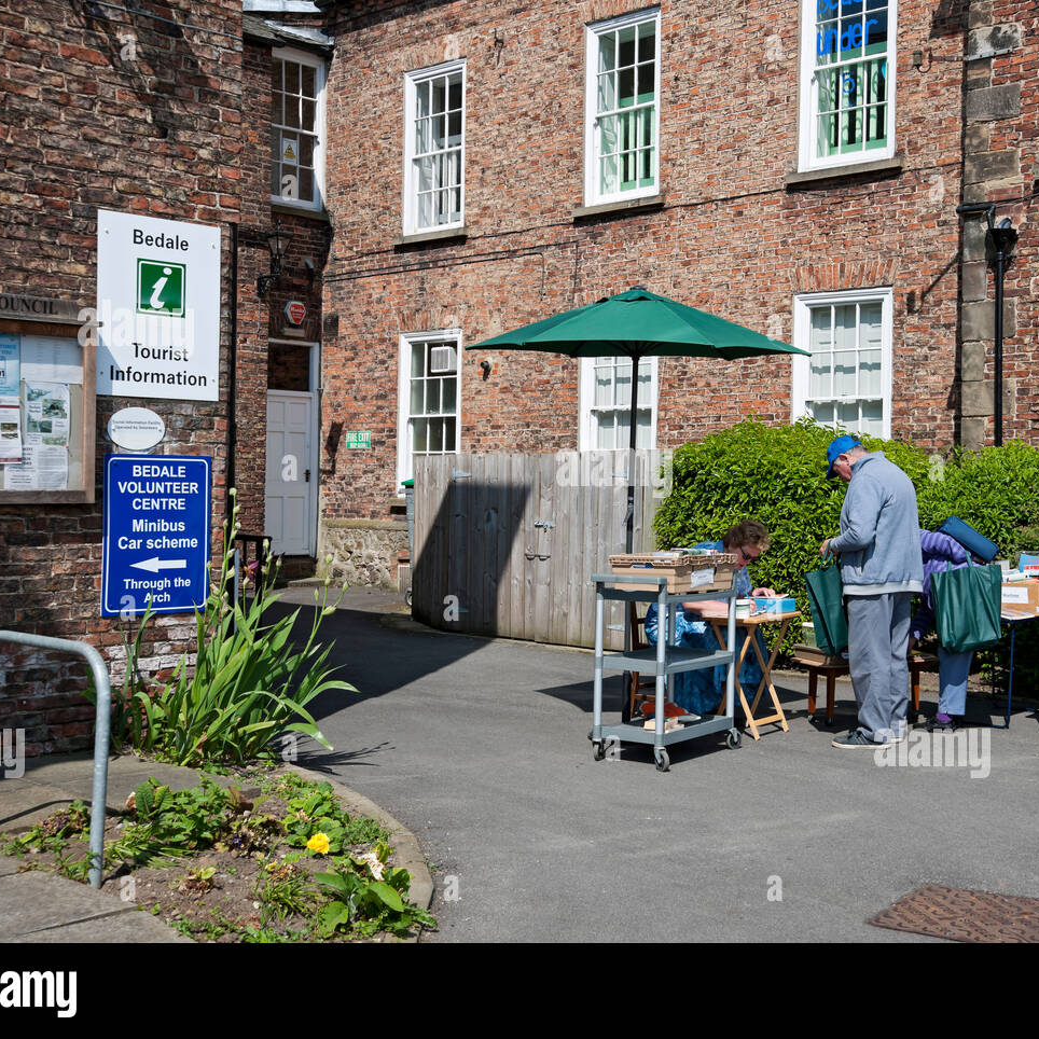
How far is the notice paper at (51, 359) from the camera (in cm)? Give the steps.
Opposite edges: (20, 359), (81, 359)
Real span ≈ 36.3 cm
Apparent span = 81 - 20 = 61 px
Focal length ≈ 1340 px
Depth = focal length * real span / apparent span = 1340 * 36.3 / 61 = 797.4 cm
